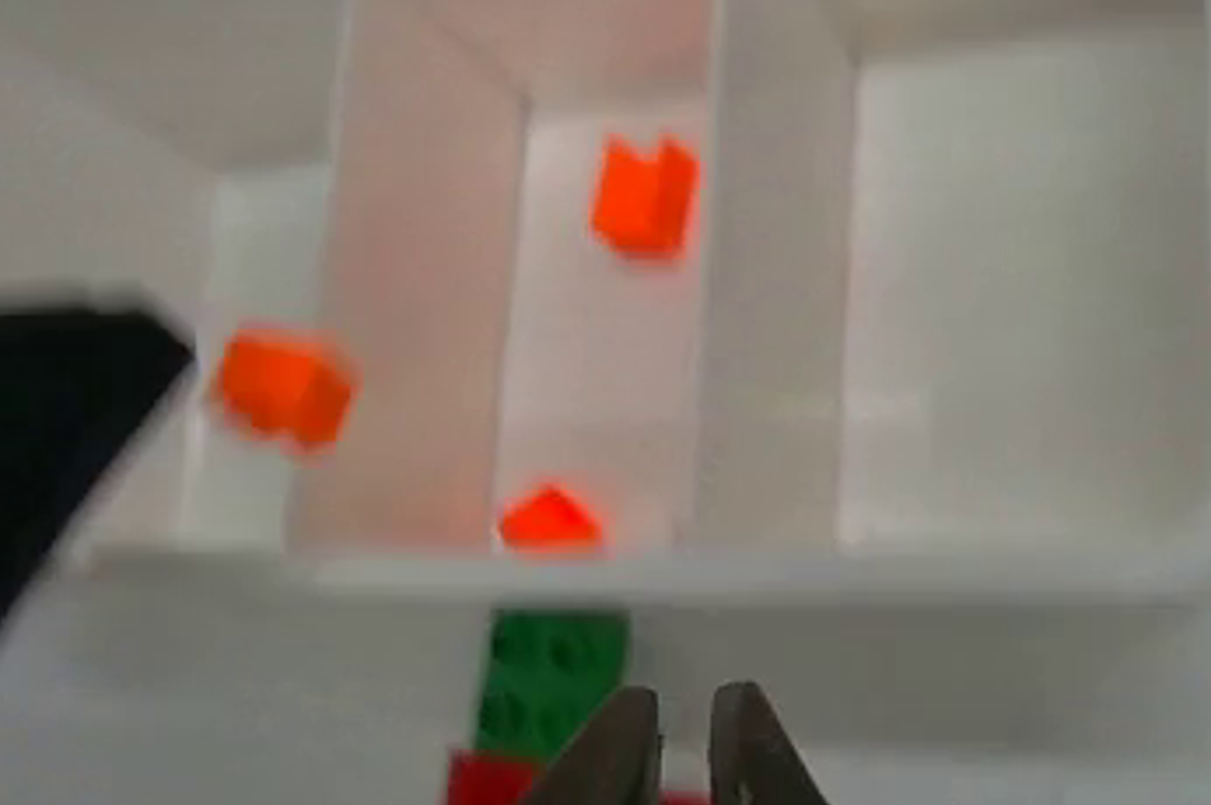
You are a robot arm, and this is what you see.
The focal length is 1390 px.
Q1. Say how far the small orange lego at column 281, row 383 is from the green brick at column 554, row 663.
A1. Close to 10.5 cm.

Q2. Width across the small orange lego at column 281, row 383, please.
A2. The small orange lego at column 281, row 383: about 2.0 cm.

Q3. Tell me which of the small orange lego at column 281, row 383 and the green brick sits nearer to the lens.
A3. The small orange lego, I think.

